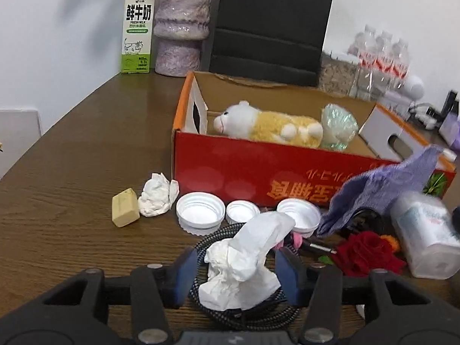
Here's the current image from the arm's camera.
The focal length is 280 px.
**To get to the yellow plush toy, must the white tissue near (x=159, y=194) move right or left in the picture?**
right

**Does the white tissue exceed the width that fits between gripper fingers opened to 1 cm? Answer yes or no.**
yes

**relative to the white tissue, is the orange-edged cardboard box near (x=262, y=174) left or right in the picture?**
right

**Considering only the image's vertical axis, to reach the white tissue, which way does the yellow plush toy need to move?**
down

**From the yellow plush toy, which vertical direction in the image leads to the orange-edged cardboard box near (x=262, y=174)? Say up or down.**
down

